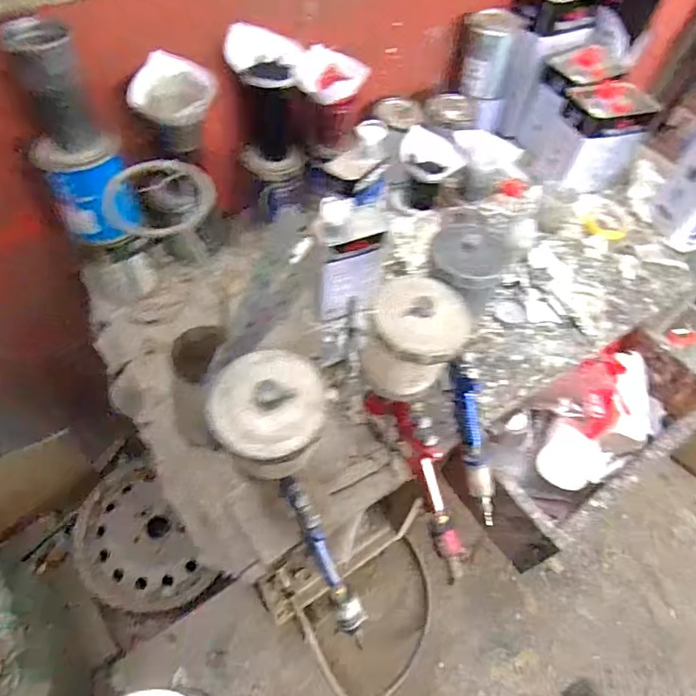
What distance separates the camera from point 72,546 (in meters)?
1.289

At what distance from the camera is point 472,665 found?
1320 mm

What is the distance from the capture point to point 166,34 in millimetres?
707

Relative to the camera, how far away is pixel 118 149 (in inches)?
29.11

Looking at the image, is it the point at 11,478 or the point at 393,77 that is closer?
the point at 393,77

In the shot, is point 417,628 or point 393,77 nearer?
point 393,77

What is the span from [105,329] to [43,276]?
1.288 feet

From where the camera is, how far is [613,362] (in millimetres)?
997

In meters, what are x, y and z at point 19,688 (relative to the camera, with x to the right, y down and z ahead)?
(-0.489, 0.507, 0.761)

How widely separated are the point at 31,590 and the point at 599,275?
57.64 inches

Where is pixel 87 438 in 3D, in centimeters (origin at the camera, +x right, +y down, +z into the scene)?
(-71.0, 24.5, 139.3)

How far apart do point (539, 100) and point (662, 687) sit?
58.40 inches

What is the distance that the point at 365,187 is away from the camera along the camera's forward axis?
2.786 feet

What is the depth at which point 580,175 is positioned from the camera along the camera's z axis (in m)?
1.033

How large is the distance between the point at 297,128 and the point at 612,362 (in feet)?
2.422

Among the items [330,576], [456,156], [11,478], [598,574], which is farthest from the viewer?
[598,574]

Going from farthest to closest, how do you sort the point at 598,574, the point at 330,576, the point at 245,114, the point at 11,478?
the point at 598,574, the point at 11,478, the point at 245,114, the point at 330,576

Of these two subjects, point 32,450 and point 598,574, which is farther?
point 598,574

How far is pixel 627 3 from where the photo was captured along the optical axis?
3.442 feet

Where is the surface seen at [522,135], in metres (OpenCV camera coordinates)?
(0.389, -0.473, 1.141)

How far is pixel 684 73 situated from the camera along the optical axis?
1322 millimetres

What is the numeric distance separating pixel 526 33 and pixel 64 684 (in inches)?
69.68

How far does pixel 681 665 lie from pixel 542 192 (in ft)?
4.276
